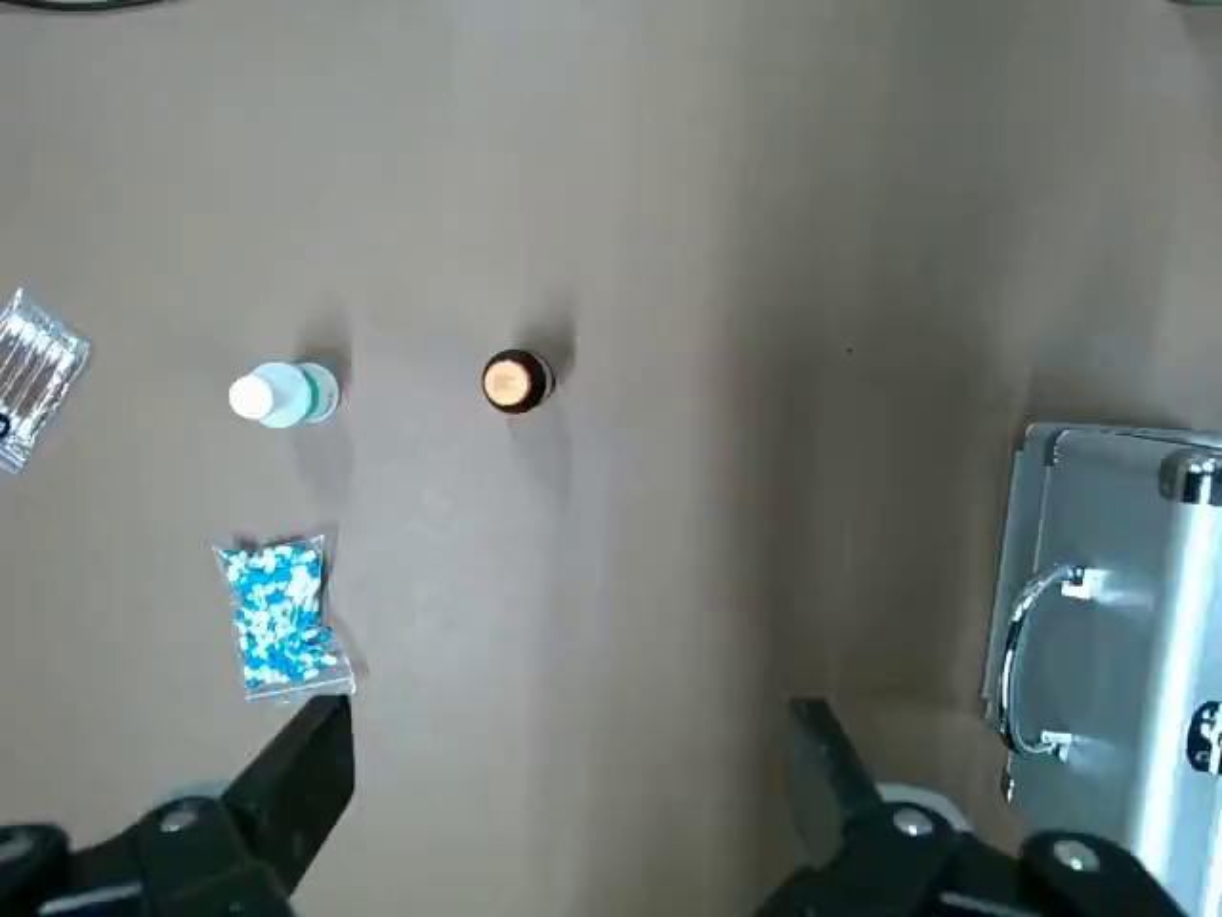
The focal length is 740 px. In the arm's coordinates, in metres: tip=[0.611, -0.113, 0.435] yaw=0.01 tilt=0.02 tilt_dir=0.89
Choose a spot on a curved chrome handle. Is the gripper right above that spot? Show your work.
Curved chrome handle: at (1066, 574)
Going straight down, the gripper lands at: (604, 474)
Gap right in the picture ≈ 0.256 m
Gap up in the picture ≈ -0.036 m
Picture right, in the arm's axes = (cos(yaw), sin(yaw)) = (cos(0.01), sin(0.01)) = (1.000, 0.010)
Picture up, in the arm's axes = (-sin(yaw), cos(yaw)) = (-0.010, 1.000)
Move = gap right × picture right + gap up × picture up = 0.256 × (1.000, 0.010) + (-0.036) × (-0.010, 1.000) = (0.256, -0.033) m
Target = tip + move = (0.611, -0.113) + (0.256, -0.033) = (0.867, -0.146) m
Length of the move = √(0.256² + (-0.033)²) = 0.258 m
Lined up (within 0.02 m)? 0.258 ≥ 0.02, so no
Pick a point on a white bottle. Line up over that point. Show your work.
White bottle: at (281, 396)
Going straight down, the gripper lands at: (604, 474)
Gap right in the picture ≈ -0.217 m
Gap up in the picture ≈ 0.065 m
Picture right, in the arm's axes = (cos(yaw), sin(yaw)) = (cos(0.01), sin(0.01)) = (1.000, 0.010)
Picture up, in the arm's axes = (-sin(yaw), cos(yaw)) = (-0.010, 1.000)
Move = gap right × picture right + gap up × picture up = -0.217 × (1.000, 0.010) + 0.065 × (-0.010, 1.000) = (-0.218, 0.063) m
Target = tip + move = (0.611, -0.113) + (-0.218, 0.063) = (0.393, -0.050) m
Length of the move = √((-0.218)² + 0.063²) = 0.227 m
Lined up to begin with (within 0.02 m)? 0.227 ≥ 0.02, so no
